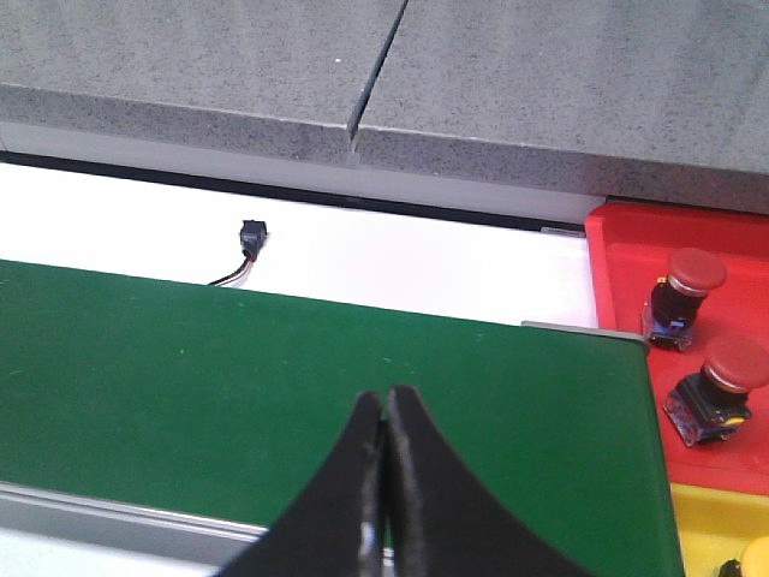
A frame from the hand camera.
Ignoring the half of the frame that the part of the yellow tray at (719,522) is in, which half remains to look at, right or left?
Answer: left
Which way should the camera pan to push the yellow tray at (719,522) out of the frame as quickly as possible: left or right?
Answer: left
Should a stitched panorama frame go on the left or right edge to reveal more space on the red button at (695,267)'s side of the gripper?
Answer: right
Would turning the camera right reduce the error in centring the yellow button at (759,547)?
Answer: yes
